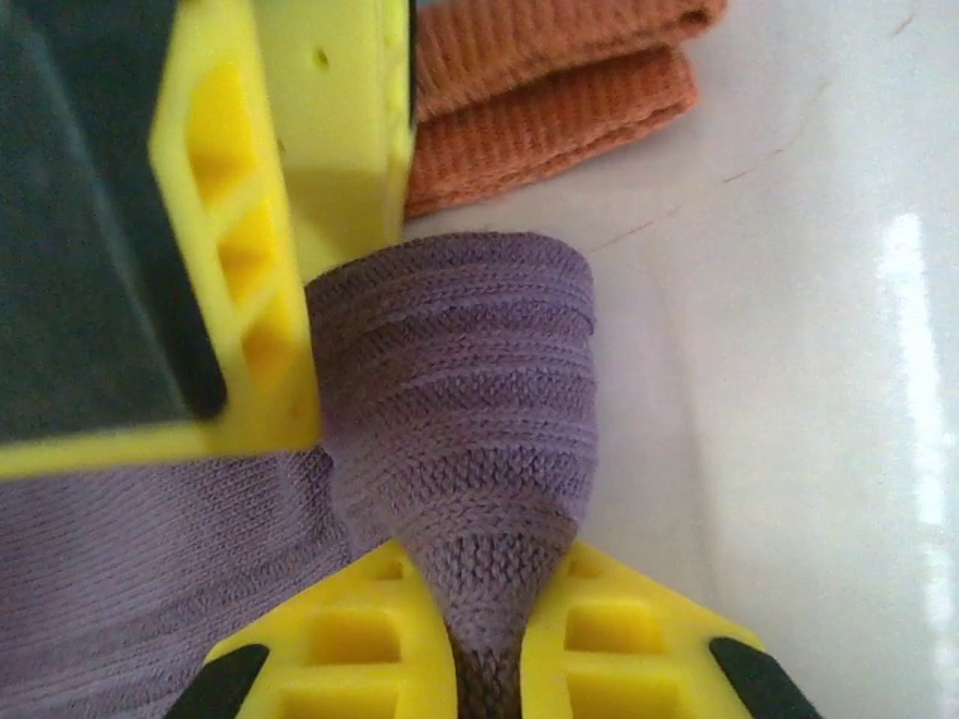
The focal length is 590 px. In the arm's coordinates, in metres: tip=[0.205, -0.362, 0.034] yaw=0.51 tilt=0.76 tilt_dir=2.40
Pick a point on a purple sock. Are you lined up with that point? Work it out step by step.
Purple sock: pixel (448, 390)
Spot straight below the gripper: (514, 569)
Gap right in the image: about 0.000 m
Gap up in the image: about 0.026 m
Image right, in the arm's axes = (cos(yaw), sin(yaw)) = (cos(0.51), sin(0.51)) = (0.873, 0.488)
Image up, in the arm's axes = (-sin(yaw), cos(yaw)) = (-0.488, 0.873)
Move = gap right * image right + gap up * image up = 0.000 * (0.873, 0.488) + 0.026 * (-0.488, 0.873) = (-0.013, 0.023) m
New position = tip + move = (0.205, -0.362) + (-0.013, 0.023) = (0.192, -0.339) m
Length of the move = sqrt((-0.013)^2 + 0.023^2) = 0.026 m
Lined up (within 0.02 m)? 0.026 >= 0.02, so no
